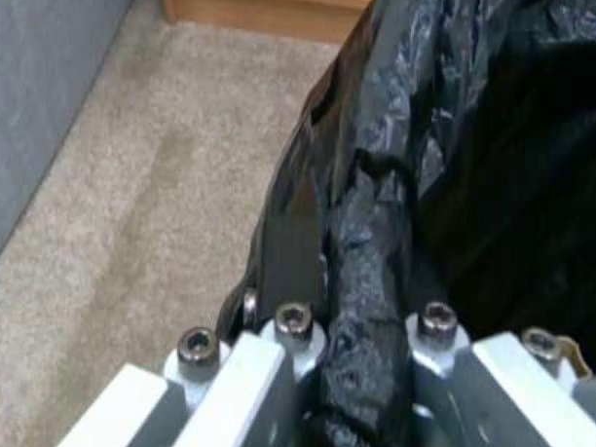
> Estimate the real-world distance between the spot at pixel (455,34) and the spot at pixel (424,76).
~1.6 cm
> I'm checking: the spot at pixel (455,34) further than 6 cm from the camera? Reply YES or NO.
YES
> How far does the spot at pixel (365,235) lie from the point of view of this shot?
~10.8 cm
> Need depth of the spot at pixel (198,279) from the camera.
~49.9 cm
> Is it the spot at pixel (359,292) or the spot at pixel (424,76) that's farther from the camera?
the spot at pixel (424,76)
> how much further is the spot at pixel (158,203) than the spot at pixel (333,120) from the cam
~41.4 cm
